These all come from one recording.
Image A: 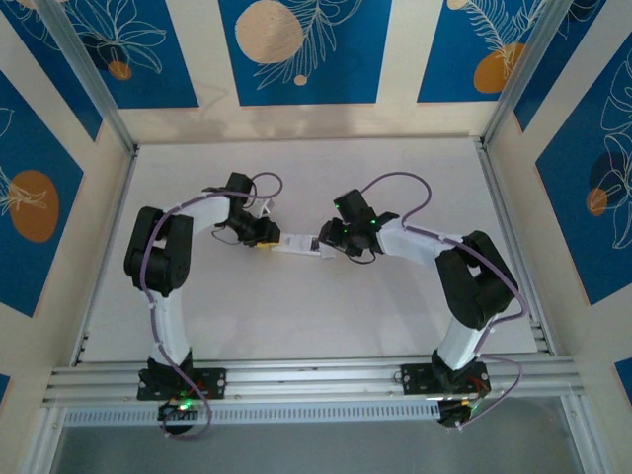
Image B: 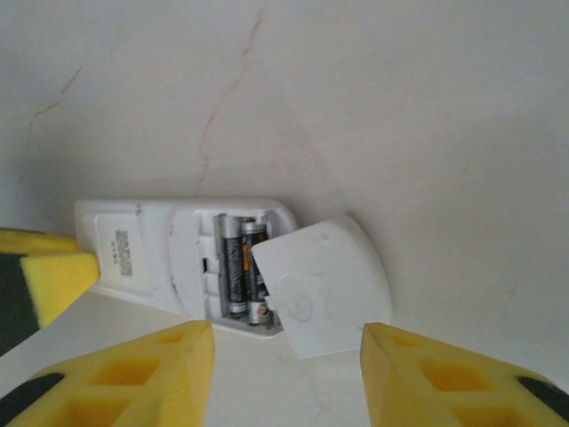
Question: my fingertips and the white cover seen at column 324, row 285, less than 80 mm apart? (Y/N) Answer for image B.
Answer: Y

